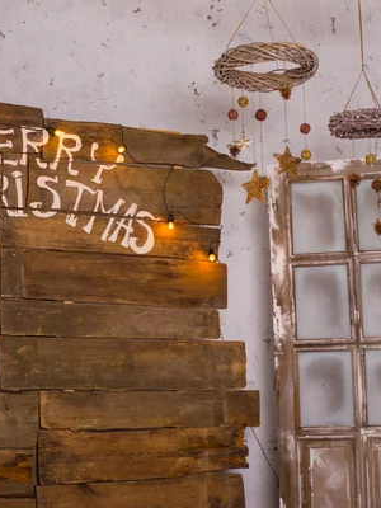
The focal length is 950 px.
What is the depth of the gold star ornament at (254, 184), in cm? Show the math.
Edge pixels: (255, 169), (255, 200)
Actual size ~ 16.0 cm
Size in pixels = 200 - 169 = 31 px
Depth = focal length * actual size / size in pixels = 950 * 16.0 / 31 = 490.3 cm
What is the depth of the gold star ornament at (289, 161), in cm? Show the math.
Edge pixels: (274, 153), (296, 175)
Actual size ~ 16.0 cm
Size in pixels = sqrt((296 - 274)**2 + (175 - 153)**2) = 31 px
Depth = focal length * actual size / size in pixels = 950 * 16.0 / 31 = 490.3 cm
